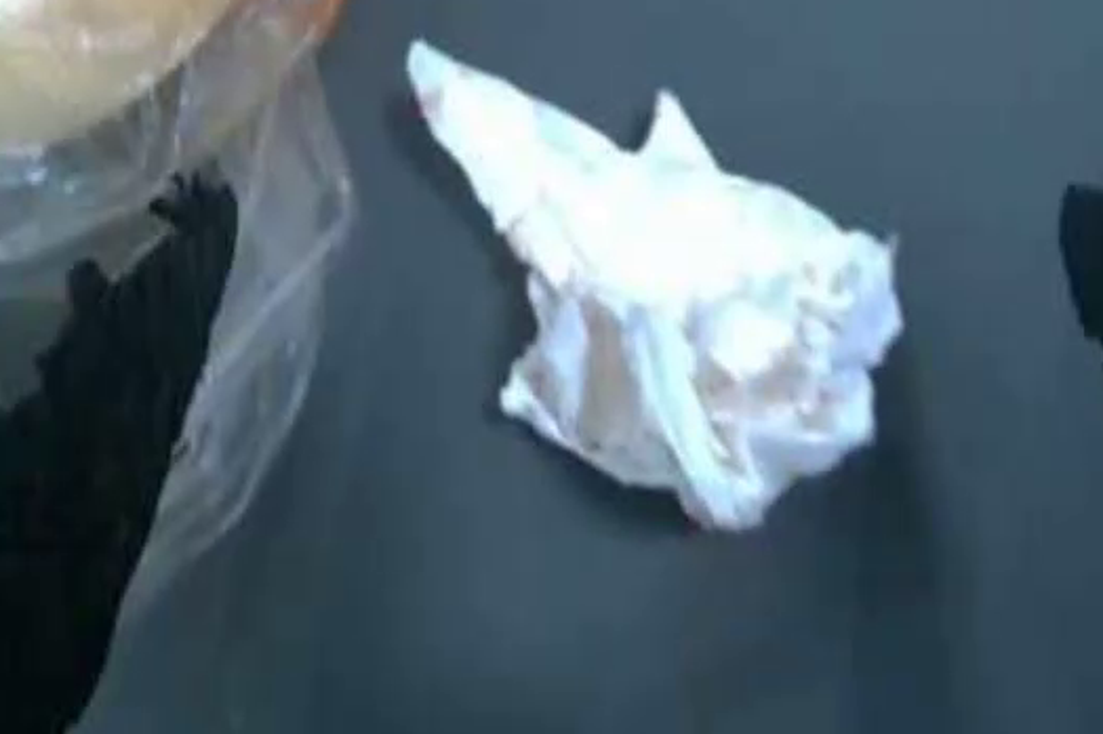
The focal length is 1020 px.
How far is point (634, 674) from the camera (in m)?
0.127
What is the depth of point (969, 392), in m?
0.147
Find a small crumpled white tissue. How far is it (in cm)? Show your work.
Location: (697, 314)
Endpoints: (465, 175), (871, 434)
Size in the image = sqrt((871 - 465)**2 + (434 - 175)**2) = 482 px
Physical size ~ 6.2 cm
Depth = focal length * physical size / size in the image = 1020 * 6.2 / 482 = 13.1 cm
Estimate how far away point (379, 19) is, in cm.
16.7
